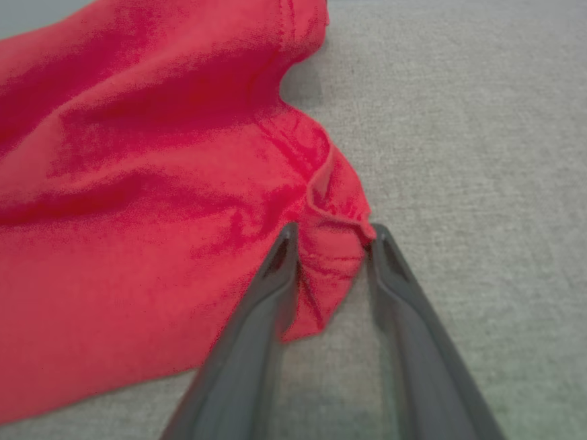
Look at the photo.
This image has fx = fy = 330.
The distance separating the surface at (x=394, y=437) and the red cloth at (x=78, y=178) is roughly 107 millimeters.
The surface at (x=362, y=296) lies at roughly 87 millimeters from the camera.
The depth of the red cloth at (x=78, y=178) is 101 millimeters.
The range from the camera to the surface at (x=249, y=26) is 103 millimeters.
Looking through the camera, the surface at (x=378, y=249) is about 84 millimeters away.
